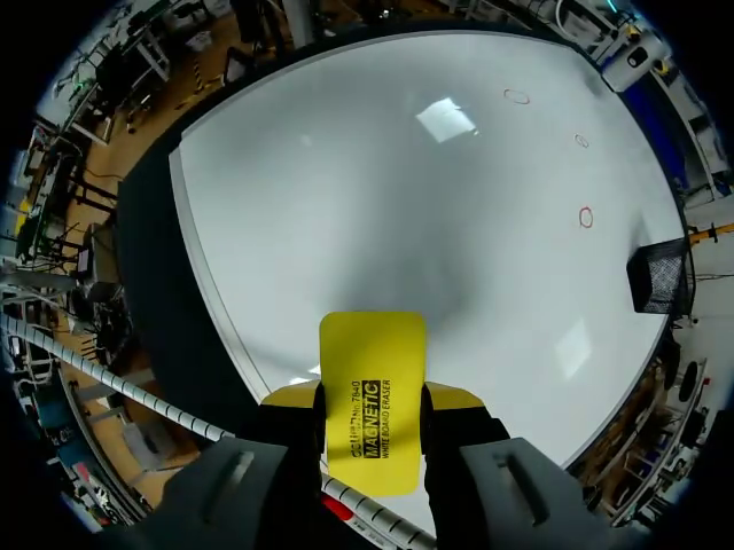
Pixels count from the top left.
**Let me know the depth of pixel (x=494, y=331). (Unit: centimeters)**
16.8 cm

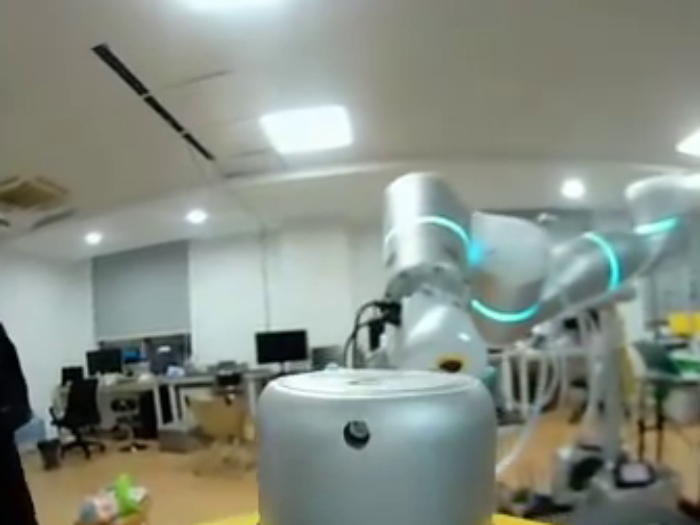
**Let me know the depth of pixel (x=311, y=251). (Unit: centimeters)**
507.8 cm

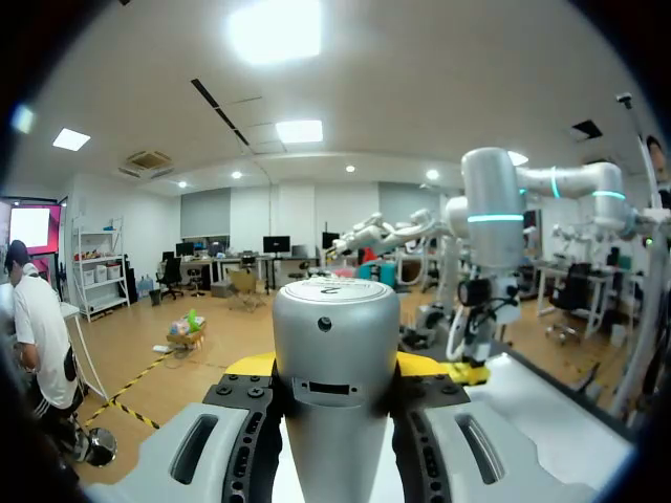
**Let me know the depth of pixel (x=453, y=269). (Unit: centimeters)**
200.6 cm

